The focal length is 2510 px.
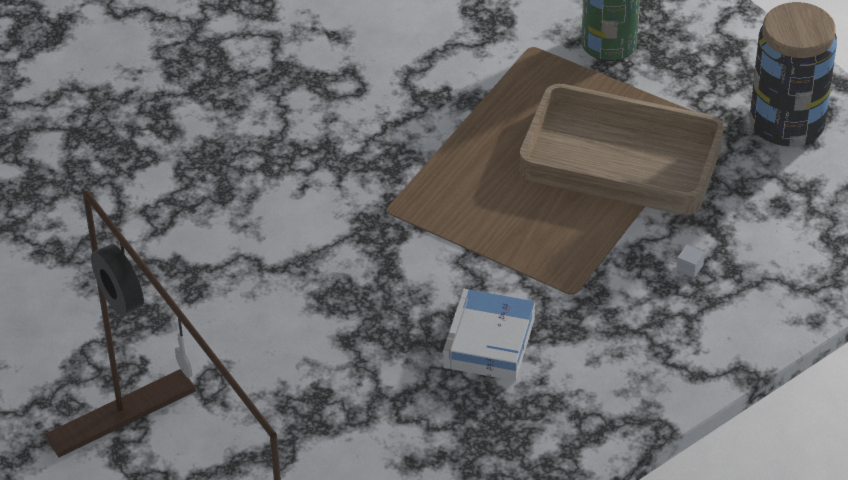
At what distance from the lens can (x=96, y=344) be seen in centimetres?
266.4

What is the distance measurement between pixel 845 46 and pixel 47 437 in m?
1.91

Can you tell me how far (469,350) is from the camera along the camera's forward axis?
8.569 ft

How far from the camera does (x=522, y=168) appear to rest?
281.5 cm

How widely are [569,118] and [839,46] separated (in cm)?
129.4

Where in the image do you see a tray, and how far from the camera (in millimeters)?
(622, 149), 2847 millimeters

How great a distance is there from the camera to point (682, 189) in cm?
280.3

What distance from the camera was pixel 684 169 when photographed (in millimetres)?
2824

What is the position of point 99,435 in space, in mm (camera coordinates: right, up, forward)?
(-332, -200, 2571)

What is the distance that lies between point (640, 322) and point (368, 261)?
30.6 cm

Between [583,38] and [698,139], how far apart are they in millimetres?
201

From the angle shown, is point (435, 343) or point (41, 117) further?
point (41, 117)

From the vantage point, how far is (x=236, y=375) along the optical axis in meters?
2.63

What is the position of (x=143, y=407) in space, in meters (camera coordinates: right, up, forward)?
(-0.289, -0.173, 2.588)

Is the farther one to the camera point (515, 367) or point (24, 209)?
point (24, 209)

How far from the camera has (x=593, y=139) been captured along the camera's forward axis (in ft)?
9.38

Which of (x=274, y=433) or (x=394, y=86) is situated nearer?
(x=274, y=433)

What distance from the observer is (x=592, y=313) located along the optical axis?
2685mm
